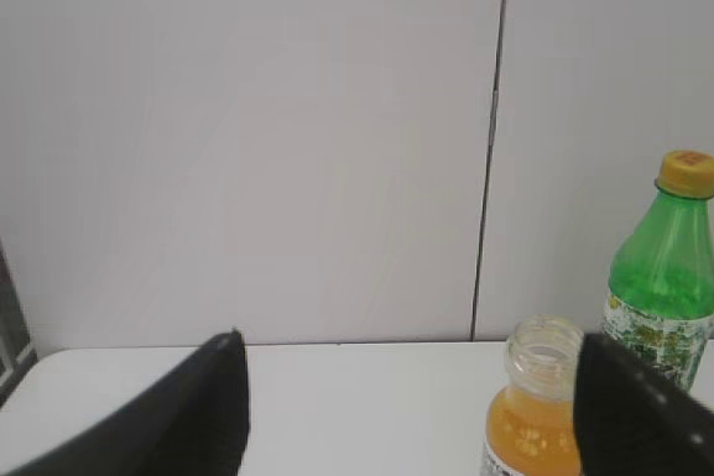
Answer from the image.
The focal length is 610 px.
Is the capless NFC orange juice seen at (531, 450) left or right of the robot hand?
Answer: right
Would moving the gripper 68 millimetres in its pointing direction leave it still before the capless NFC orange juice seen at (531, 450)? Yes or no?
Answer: yes
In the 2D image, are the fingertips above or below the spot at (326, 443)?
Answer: above
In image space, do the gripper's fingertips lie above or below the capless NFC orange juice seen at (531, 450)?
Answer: above
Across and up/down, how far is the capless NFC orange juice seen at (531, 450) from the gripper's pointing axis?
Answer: 60 millimetres right, 134 millimetres down
